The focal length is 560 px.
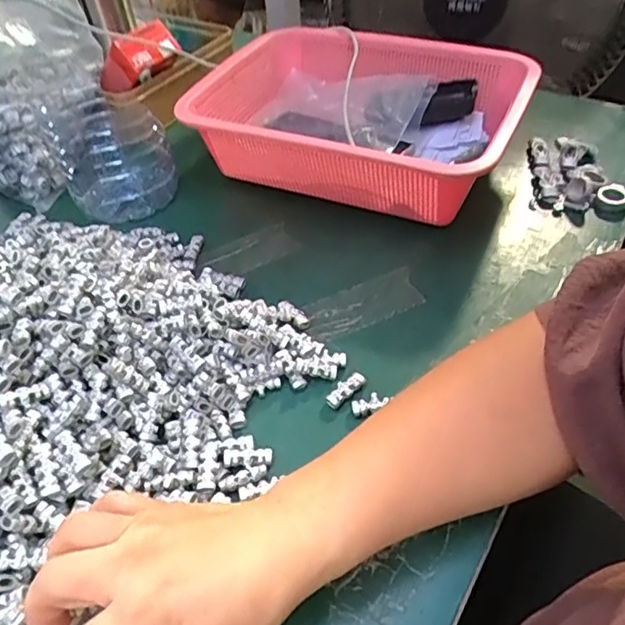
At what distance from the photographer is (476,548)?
311 millimetres

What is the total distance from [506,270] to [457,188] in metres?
0.083

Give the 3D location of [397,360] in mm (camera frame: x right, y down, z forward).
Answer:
(60, 34, 400)

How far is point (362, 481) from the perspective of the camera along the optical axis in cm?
27.4

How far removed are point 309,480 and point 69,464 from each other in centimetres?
14.8

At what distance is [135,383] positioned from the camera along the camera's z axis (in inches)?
14.34

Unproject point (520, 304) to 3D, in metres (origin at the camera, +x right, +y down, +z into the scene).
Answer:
(0.160, -0.006, 0.434)

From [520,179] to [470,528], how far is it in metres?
0.361

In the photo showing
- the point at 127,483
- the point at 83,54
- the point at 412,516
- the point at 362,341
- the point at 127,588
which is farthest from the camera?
the point at 83,54

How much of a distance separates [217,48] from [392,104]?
0.879ft

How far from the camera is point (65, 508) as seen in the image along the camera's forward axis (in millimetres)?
328

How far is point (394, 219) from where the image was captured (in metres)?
0.509

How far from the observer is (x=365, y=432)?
0.991 feet

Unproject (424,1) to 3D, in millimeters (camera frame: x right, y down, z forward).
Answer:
(124, -344, 624)

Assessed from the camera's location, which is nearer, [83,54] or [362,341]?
[362,341]

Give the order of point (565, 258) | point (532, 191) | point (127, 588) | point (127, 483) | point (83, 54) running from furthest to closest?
point (83, 54)
point (532, 191)
point (565, 258)
point (127, 483)
point (127, 588)

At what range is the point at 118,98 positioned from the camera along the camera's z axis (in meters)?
0.597

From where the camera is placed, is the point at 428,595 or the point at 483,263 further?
the point at 483,263

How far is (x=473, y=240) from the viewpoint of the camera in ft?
1.591

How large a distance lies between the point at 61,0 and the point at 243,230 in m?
0.295

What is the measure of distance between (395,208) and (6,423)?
1.109 feet

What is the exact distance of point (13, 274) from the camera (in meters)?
0.385

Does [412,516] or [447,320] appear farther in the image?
[447,320]
